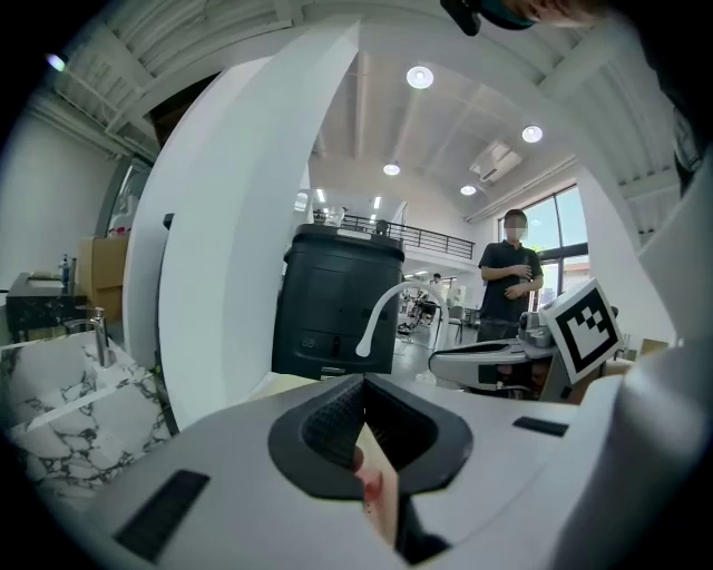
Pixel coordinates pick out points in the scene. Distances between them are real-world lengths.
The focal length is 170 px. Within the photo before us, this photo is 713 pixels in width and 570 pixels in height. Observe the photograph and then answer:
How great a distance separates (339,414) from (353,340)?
61.4 centimetres

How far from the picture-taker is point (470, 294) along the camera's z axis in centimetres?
522.0

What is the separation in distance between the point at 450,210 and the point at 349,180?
12.190 ft

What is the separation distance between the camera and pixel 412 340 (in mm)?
3055

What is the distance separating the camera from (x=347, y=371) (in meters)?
0.664

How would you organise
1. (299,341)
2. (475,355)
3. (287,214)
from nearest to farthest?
(475,355) < (287,214) < (299,341)

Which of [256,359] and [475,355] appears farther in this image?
[256,359]

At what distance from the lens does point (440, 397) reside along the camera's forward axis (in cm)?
6.8

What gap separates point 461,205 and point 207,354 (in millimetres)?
7148

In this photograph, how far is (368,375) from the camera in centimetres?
10.1

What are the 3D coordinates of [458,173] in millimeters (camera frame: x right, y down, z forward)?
(3166, -3705, 4272)

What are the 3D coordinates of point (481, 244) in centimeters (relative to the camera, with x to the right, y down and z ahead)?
(437.0, -159.4, 511.2)

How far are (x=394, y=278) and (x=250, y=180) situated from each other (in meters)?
0.613

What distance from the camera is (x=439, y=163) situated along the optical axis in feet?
13.699

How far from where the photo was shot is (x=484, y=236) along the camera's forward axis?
197.43 inches

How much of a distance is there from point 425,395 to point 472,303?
6.344 m

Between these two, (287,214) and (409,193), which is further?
(409,193)

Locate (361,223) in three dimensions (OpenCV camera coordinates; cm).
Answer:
(8.7, -230.3, 563.8)

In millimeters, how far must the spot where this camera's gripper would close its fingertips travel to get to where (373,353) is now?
621

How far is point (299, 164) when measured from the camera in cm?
42.9

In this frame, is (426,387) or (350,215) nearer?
(426,387)

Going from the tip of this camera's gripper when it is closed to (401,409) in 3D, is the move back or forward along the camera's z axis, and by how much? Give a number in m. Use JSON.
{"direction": "back", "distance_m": 0.042}

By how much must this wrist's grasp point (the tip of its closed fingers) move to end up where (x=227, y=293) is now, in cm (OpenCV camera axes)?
(-24.7, -4.5, 15.1)

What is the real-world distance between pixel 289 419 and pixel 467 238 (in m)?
6.926

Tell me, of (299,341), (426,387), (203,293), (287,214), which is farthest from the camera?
(299,341)

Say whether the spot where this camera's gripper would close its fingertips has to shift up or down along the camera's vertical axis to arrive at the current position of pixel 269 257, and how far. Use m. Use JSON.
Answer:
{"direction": "up", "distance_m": 0.133}

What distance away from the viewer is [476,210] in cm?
499.5
